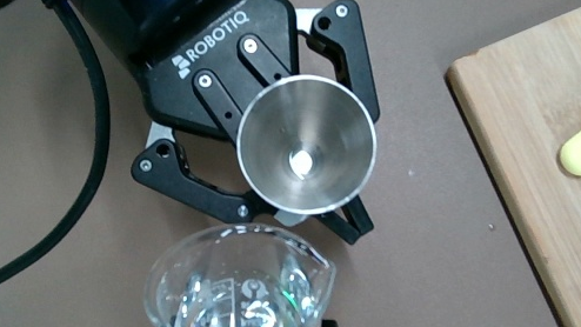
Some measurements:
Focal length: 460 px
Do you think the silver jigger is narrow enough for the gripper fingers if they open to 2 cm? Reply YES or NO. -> NO.
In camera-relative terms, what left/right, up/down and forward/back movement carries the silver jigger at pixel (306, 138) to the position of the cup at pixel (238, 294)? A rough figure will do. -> Left 2 cm, down 5 cm, back 4 cm.
